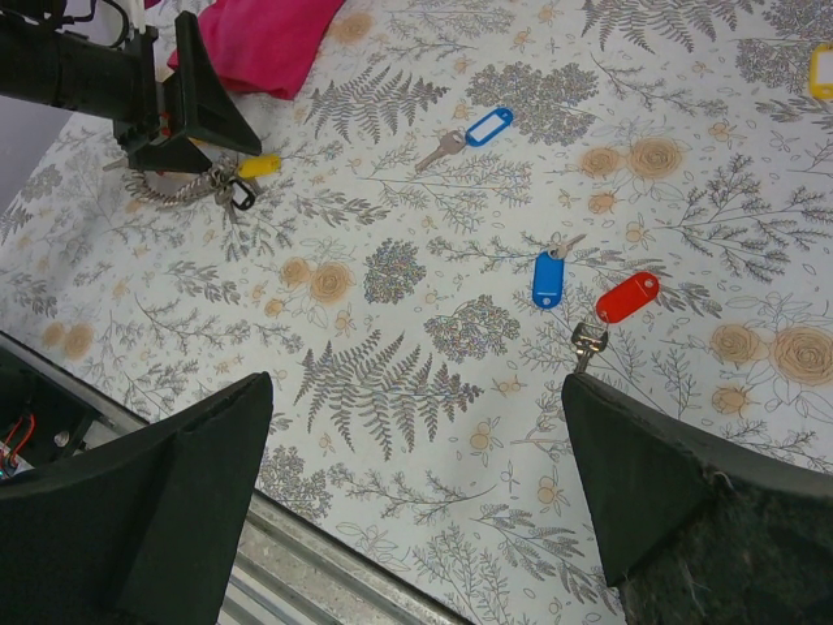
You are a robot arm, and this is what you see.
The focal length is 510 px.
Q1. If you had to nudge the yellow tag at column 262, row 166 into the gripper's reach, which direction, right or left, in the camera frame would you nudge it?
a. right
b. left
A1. a.

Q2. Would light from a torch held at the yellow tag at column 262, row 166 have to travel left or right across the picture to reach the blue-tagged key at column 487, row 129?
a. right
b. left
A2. a.

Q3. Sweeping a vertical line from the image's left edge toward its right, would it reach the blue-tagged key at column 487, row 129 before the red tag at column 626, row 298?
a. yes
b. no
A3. a.

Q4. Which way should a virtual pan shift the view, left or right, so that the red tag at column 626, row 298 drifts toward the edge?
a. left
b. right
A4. a.

